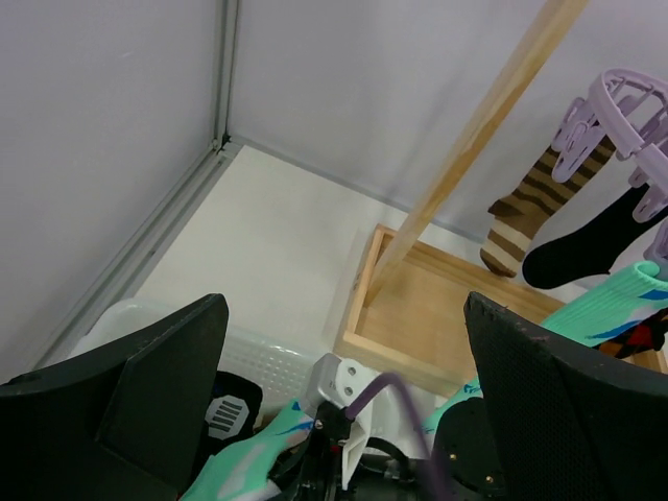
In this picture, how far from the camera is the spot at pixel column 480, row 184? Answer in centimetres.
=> Around 77.2 cm.
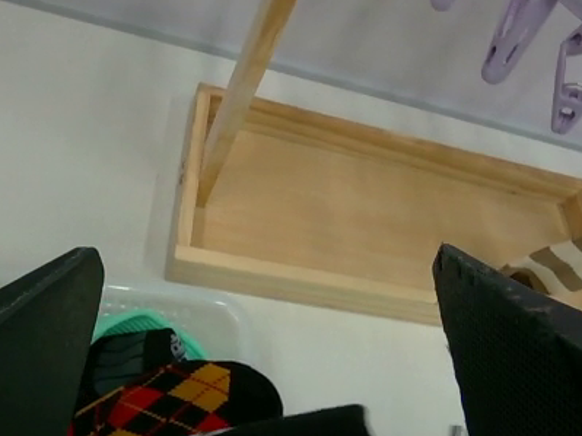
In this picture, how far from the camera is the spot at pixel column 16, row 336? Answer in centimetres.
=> Around 10.0 cm.
